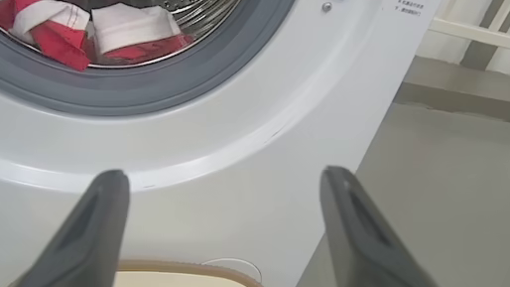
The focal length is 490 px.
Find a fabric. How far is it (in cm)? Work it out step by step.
Pixel: (44, 23)
Endpoints: (0, 1), (85, 43)
Apparent size = √((85 - 0)² + (43 - 1)²) = 95 px
Real size ≈ 9.4 cm
Distance from the camera = focal length × real size / apparent size = 490 × 9.4 / 95 = 48.5 cm
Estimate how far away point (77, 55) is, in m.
0.485
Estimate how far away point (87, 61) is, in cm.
49.8
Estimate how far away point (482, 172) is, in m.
1.172
